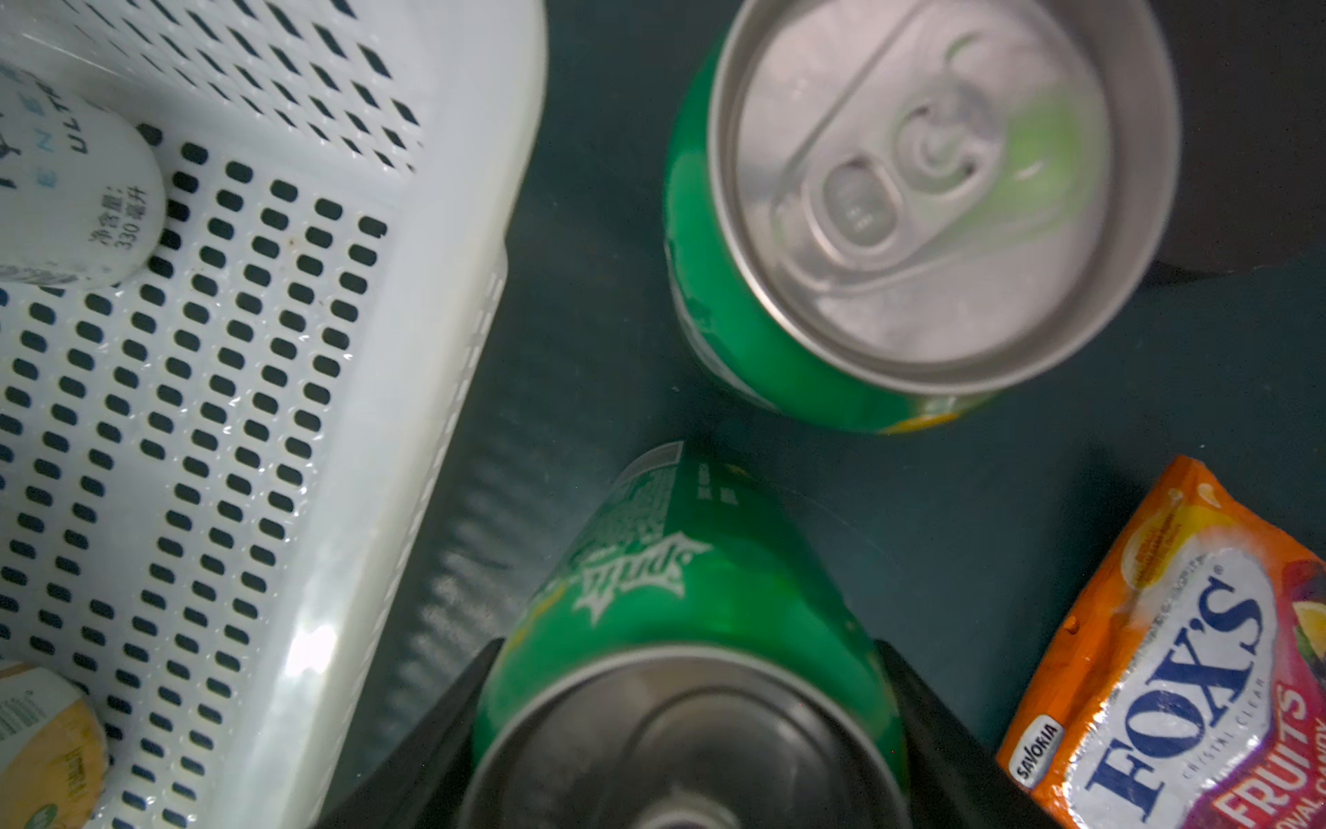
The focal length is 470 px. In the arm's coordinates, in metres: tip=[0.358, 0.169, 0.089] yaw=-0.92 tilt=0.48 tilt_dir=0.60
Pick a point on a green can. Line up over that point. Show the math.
Green can: at (923, 174)
Where the gripper would land: (670, 557)
Offset right in the picture ≈ 0.030 m
Offset up in the picture ≈ 0.077 m
Picture right, in the arm's axes = (cos(yaw), sin(yaw)) = (cos(-0.92), sin(-0.92)) = (0.606, -0.796)
Picture up, in the arm's axes = (-sin(yaw), cos(yaw)) = (0.796, 0.606)
Move = offset right × picture right + offset up × picture up = 0.030 × (0.606, -0.796) + 0.077 × (0.796, 0.606) = (0.079, 0.023) m
Goal = tip + move = (0.358, 0.169) + (0.079, 0.023) = (0.437, 0.192) m
Distance to move = √(0.079² + 0.023²) = 0.082 m
Lined up to begin with (within 0.02 m)? 0.082 ≥ 0.02, so no
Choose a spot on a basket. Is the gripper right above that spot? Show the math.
Basket: at (232, 401)
Where the gripper would land: (670, 557)
Offset right in the picture ≈ -0.156 m
Offset up in the picture ≈ 0.052 m
Picture right, in the arm's axes = (cos(yaw), sin(yaw)) = (cos(-0.92), sin(-0.92)) = (0.606, -0.796)
Picture up, in the arm's axes = (-sin(yaw), cos(yaw)) = (0.796, 0.606)
Move = offset right × picture right + offset up × picture up = -0.156 × (0.606, -0.796) + 0.052 × (0.796, 0.606) = (-0.053, 0.156) m
Goal = tip + move = (0.358, 0.169) + (-0.053, 0.156) = (0.305, 0.325) m
Distance to move = √((-0.053)² + 0.156²) = 0.165 m
Lined up (within 0.02 m)? 0.165 ≥ 0.02, so no
